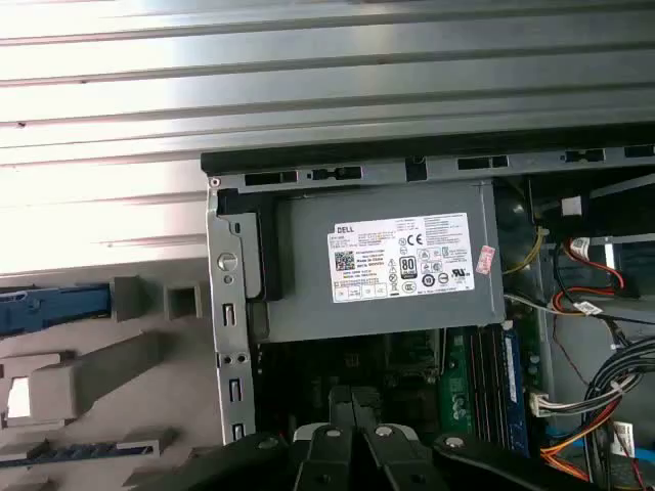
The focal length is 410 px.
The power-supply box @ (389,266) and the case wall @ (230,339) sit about 91 mm from each other.
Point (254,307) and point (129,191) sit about 234 mm from each other.
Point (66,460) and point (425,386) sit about 308 mm from each other.
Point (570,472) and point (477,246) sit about 231 mm from each other.
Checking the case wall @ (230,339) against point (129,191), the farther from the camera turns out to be point (129,191).
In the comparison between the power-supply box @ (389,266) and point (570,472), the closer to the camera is the power-supply box @ (389,266).
